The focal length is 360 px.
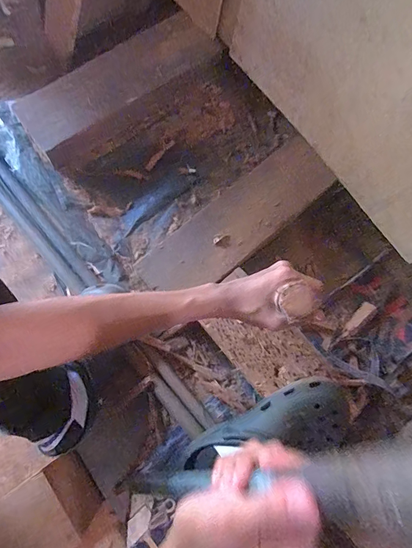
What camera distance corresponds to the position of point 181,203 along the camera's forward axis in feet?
2.323

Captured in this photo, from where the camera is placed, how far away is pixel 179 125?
734 millimetres

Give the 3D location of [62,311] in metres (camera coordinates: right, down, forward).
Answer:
(-0.137, 0.036, 0.343)

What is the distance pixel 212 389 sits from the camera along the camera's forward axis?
63.3 cm

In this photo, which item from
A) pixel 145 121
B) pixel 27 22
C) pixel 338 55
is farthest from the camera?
pixel 27 22

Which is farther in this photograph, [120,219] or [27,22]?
[27,22]

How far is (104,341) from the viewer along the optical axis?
0.379m

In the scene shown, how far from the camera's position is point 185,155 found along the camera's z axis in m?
0.724

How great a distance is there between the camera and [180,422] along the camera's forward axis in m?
0.609

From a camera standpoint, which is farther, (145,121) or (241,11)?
(145,121)

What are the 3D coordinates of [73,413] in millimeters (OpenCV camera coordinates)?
(-195, 204, 526)

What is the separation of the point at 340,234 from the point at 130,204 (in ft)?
1.368

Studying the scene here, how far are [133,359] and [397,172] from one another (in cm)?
52.2

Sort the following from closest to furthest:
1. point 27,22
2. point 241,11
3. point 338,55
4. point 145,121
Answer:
point 338,55 < point 241,11 < point 145,121 < point 27,22

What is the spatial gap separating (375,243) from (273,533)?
2.010ft

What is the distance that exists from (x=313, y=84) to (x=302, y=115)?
6.0cm

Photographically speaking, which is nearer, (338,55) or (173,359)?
(338,55)

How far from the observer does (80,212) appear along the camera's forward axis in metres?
0.679

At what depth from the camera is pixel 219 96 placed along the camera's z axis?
755 mm

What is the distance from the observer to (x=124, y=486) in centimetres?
58.9

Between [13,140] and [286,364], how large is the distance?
0.651 m

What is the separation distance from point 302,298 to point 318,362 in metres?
0.234

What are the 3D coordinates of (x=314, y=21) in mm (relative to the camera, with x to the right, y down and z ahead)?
(158, -370, 524)
